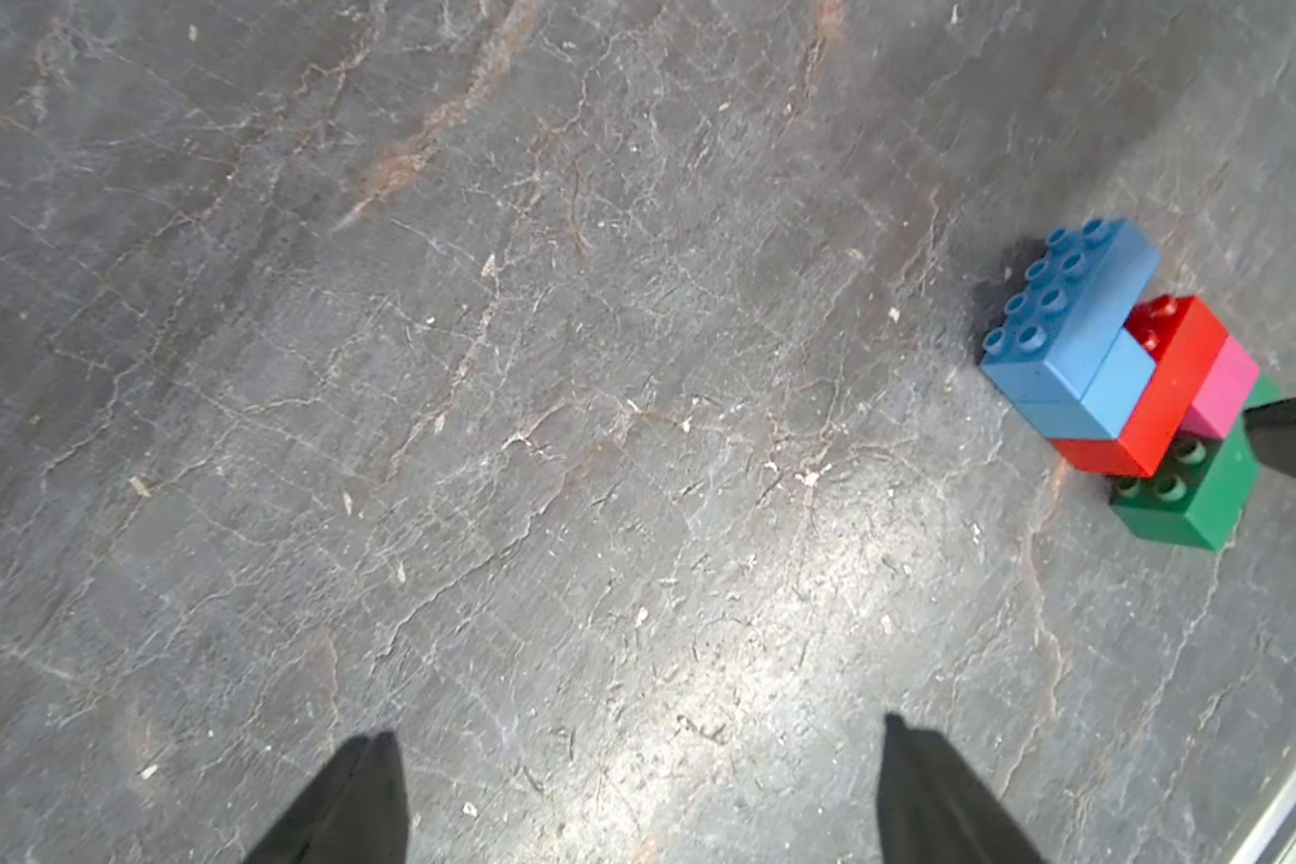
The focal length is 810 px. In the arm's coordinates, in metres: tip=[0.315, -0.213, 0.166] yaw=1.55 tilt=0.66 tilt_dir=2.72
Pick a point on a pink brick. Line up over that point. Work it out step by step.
Pink brick: pixel (1231, 381)
Going straight down, the gripper lands at: (483, 587)
Gap right in the image ≈ 0.264 m
Gap up in the image ≈ 0.059 m
Image right, in the arm's axes = (cos(yaw), sin(yaw)) = (cos(1.55), sin(1.55)) = (0.021, 1.000)
Image up, in the arm's axes = (-sin(yaw), cos(yaw)) = (-1.000, 0.021)
Move = gap right × image right + gap up × image up = 0.264 × (0.021, 1.000) + 0.059 × (-1.000, 0.021) = (-0.053, 0.265) m
New position = tip + move = (0.315, -0.213) + (-0.053, 0.265) = (0.262, 0.052) m
Distance to move = √((-0.053)² + 0.265²) = 0.270 m
Lined up to begin with (within 0.02 m)? 0.270 ≥ 0.02, so no
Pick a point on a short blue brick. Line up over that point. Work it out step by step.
Short blue brick: pixel (1063, 316)
Going straight down, the gripper lands at: (483, 587)
Gap right in the image ≈ 0.190 m
Gap up in the image ≈ 0.079 m
Image right, in the arm's axes = (cos(yaw), sin(yaw)) = (cos(1.55), sin(1.55)) = (0.021, 1.000)
Image up, in the arm's axes = (-sin(yaw), cos(yaw)) = (-1.000, 0.021)
Move = gap right × image right + gap up × image up = 0.190 × (0.021, 1.000) + 0.079 × (-1.000, 0.021) = (-0.075, 0.192) m
New position = tip + move = (0.315, -0.213) + (-0.075, 0.192) = (0.240, -0.021) m
Distance to move = √((-0.075)² + 0.192²) = 0.206 m
Lined up to begin with (within 0.02 m)? 0.206 ≥ 0.02, so no
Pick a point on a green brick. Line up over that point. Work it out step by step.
Green brick: pixel (1183, 507)
Going straight down, the gripper lands at: (483, 587)
Gap right in the image ≈ 0.240 m
Gap up in the image ≈ 0.018 m
Image right, in the arm's axes = (cos(yaw), sin(yaw)) = (cos(1.55), sin(1.55)) = (0.021, 1.000)
Image up, in the arm's axes = (-sin(yaw), cos(yaw)) = (-1.000, 0.021)
Move = gap right × image right + gap up × image up = 0.240 × (0.021, 1.000) + 0.018 × (-1.000, 0.021) = (-0.013, 0.240) m
New position = tip + move = (0.315, -0.213) + (-0.013, 0.240) = (0.302, 0.027) m
Distance to move = √((-0.013)² + 0.240²) = 0.240 m
Lined up to begin with (within 0.02 m)? 0.240 ≥ 0.02, so no
